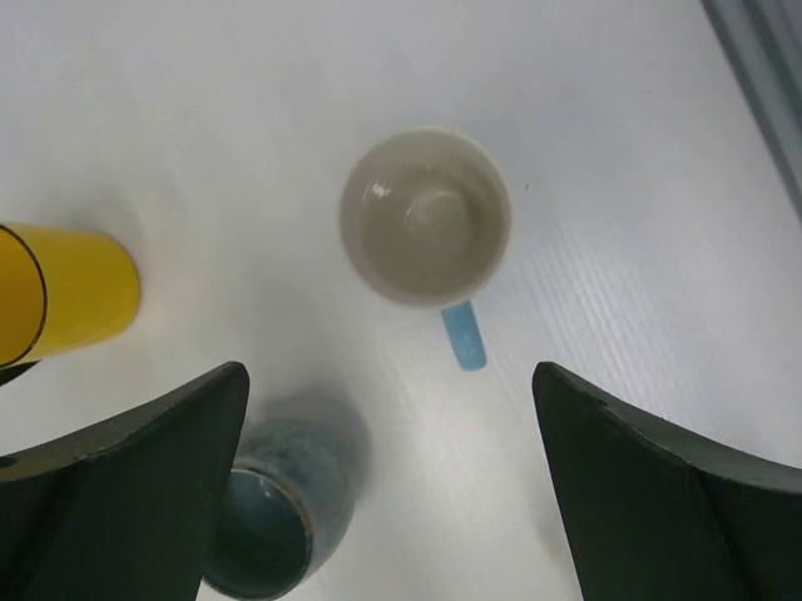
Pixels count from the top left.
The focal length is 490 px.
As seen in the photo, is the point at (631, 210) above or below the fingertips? Above
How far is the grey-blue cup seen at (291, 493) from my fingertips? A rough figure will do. ~15 cm
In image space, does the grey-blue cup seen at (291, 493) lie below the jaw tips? Yes
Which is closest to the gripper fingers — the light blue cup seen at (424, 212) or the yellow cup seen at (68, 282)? The light blue cup
